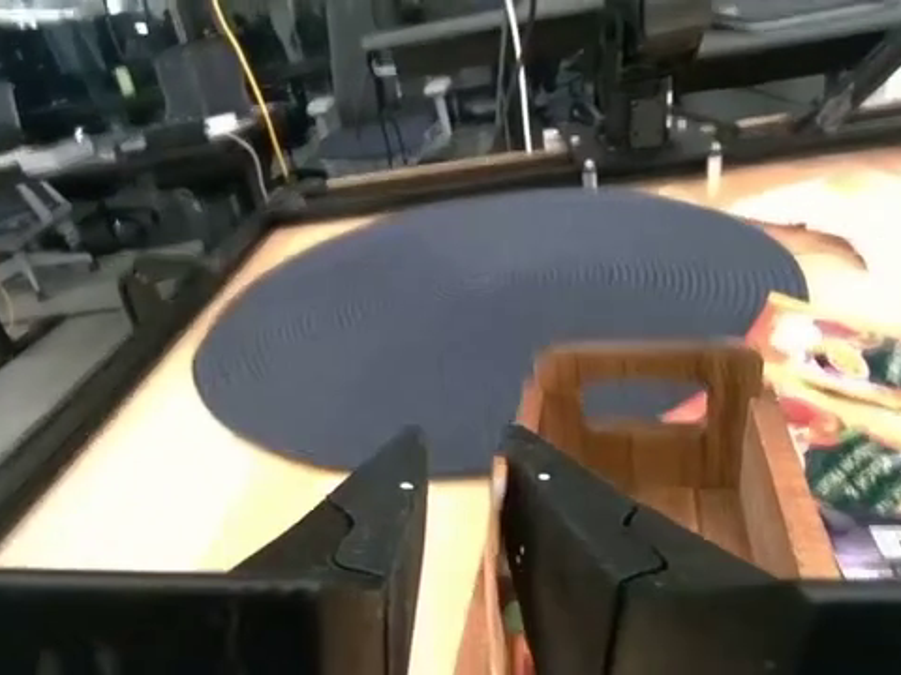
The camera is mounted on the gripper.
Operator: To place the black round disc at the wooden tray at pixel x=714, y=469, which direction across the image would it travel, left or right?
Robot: right
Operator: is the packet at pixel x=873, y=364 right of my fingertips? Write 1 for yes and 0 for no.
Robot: 1
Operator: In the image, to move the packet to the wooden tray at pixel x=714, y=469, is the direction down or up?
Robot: down
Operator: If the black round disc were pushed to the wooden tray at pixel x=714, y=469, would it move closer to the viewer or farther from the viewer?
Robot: closer
